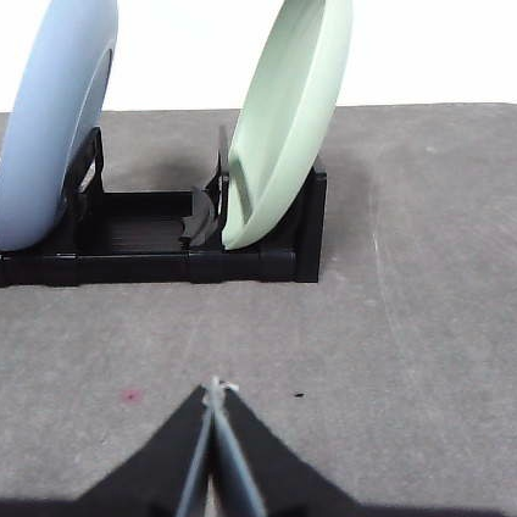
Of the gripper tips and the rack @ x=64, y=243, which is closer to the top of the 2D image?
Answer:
The rack @ x=64, y=243 is nearer the top of the 2D image than the gripper tips.
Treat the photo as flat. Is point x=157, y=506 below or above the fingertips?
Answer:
In the photo, point x=157, y=506 is below the fingertips.
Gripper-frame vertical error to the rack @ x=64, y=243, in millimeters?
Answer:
Move 32 mm down.
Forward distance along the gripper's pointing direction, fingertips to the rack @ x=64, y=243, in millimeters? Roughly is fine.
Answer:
That'd be 243 mm.
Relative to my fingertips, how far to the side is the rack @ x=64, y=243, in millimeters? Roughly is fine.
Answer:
From here, 104 mm to the left.
